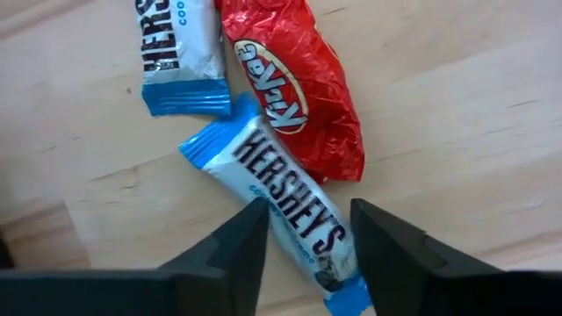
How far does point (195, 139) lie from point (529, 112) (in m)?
0.12

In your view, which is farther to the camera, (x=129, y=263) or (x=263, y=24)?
(x=129, y=263)

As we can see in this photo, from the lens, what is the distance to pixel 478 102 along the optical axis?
4.05 inches

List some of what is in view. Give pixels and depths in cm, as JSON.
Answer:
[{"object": "red candy", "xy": [294, 88], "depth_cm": 9.2}, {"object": "blue-and-white candy bar", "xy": [281, 188], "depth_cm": 10.2}]

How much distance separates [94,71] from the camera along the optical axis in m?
0.11

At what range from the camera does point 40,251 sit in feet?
0.41

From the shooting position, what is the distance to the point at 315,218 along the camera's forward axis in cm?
10.2

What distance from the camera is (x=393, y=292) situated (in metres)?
0.07

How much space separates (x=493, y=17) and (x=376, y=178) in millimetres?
69

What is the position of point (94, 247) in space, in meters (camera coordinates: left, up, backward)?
(0.082, -0.037, -0.122)

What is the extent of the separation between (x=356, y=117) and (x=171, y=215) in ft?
0.27

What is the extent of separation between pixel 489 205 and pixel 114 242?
154 mm

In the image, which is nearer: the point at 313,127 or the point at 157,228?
the point at 313,127

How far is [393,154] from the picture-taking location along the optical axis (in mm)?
108

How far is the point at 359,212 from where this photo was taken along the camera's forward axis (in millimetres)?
94

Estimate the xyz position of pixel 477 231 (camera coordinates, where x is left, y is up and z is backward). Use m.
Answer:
(-0.077, -0.028, -0.111)

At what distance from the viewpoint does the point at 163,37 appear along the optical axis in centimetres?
9.5
